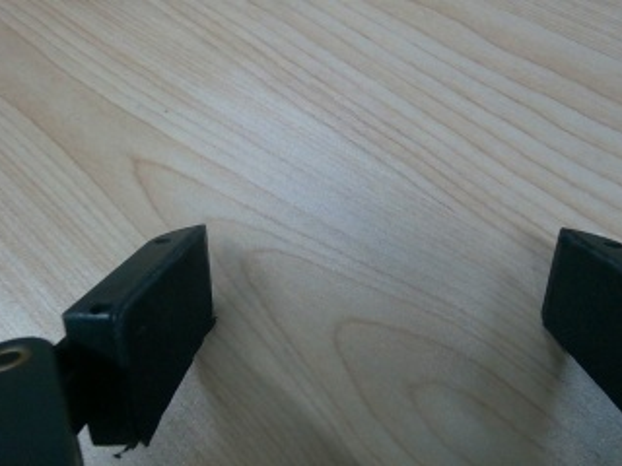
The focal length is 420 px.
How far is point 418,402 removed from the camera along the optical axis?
9.0 centimetres

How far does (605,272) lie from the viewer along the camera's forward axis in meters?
0.07

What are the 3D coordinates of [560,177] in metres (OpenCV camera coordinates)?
(0.071, -0.016, 0.115)

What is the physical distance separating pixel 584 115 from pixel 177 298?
128 mm

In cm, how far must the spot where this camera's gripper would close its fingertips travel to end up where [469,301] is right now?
2.8

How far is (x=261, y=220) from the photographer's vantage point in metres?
0.11

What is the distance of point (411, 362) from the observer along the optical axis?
0.310 feet

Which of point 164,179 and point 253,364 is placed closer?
point 253,364

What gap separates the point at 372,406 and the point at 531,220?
6.4 cm

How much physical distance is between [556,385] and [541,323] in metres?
0.01

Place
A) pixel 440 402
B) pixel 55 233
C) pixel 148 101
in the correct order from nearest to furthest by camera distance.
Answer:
1. pixel 440 402
2. pixel 55 233
3. pixel 148 101

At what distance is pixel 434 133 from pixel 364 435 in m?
0.09

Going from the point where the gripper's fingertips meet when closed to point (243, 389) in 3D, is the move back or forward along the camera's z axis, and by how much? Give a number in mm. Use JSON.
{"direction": "back", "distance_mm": 18}

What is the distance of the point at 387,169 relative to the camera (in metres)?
0.12

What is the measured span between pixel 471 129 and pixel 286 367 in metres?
0.09

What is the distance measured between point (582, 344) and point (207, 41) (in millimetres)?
143

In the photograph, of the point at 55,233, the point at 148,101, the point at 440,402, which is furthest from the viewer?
the point at 148,101

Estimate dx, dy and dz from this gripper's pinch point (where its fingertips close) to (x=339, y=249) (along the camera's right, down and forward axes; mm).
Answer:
(-8, -2, -3)

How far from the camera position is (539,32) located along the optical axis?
0.14 metres

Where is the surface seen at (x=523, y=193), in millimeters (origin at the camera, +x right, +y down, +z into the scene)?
(59, -11, 113)

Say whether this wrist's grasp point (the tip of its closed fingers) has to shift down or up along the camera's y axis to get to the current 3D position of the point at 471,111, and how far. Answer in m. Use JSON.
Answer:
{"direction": "up", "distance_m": 0.044}

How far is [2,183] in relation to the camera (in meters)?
0.12

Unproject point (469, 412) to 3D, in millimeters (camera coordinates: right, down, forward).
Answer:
(34, 39, 89)

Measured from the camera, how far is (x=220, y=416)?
0.09 m

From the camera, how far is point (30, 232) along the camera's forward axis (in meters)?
0.12

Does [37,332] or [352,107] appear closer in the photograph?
[37,332]

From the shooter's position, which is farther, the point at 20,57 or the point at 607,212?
the point at 20,57
